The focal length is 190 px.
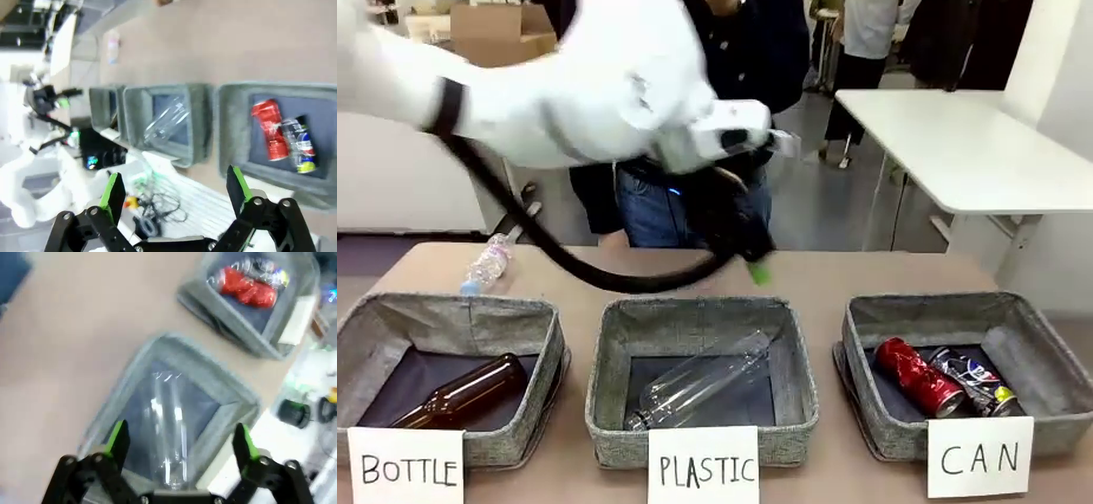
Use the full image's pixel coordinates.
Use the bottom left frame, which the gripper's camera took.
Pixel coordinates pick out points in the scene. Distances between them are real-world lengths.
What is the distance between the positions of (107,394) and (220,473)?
0.24 m

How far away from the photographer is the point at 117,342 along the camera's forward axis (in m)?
0.33

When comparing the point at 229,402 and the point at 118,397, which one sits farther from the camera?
the point at 229,402

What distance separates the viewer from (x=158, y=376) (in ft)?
1.11

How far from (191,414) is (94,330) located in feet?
0.78

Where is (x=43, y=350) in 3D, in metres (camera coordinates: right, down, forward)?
(-0.233, -0.058, 0.300)

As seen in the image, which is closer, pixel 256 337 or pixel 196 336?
pixel 256 337

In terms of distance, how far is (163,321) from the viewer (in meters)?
0.34

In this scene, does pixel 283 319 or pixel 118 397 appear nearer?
pixel 118 397

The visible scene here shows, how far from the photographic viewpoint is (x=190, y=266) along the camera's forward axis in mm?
336

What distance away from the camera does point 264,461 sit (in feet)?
0.29

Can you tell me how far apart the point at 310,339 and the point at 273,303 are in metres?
0.39

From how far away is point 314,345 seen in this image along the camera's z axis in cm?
51.9

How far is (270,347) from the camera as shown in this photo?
28.6 centimetres

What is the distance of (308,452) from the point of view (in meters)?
0.64

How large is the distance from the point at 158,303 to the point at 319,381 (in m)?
0.53

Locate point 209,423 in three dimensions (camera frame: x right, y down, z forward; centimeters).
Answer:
(8.1, 8.6, 37.0)
